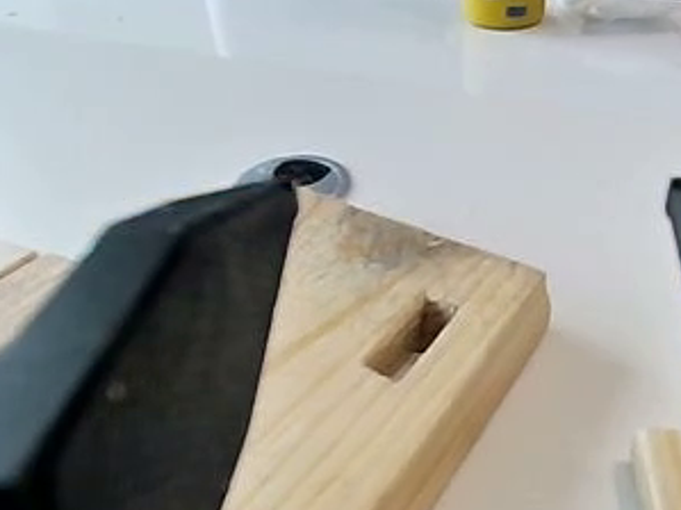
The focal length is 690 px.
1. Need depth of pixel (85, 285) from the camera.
Around 3 inches.
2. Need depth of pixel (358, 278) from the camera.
Around 9 inches.
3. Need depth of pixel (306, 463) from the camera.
Around 7 inches.
